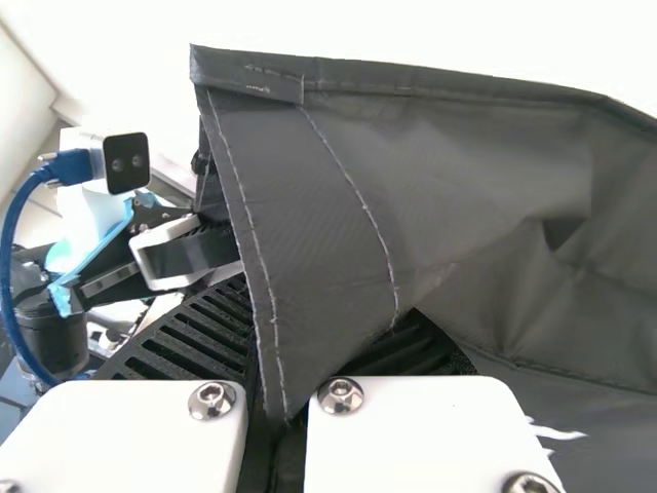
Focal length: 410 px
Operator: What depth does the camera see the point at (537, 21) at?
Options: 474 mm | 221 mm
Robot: 474 mm
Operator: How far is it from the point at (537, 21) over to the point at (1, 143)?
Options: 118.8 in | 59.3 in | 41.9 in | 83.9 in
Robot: 118.8 in
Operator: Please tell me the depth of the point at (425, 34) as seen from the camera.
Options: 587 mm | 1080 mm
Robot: 587 mm
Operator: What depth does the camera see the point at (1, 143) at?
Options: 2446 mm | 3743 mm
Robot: 2446 mm
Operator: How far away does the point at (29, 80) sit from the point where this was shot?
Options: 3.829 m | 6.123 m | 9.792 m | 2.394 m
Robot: 2.394 m
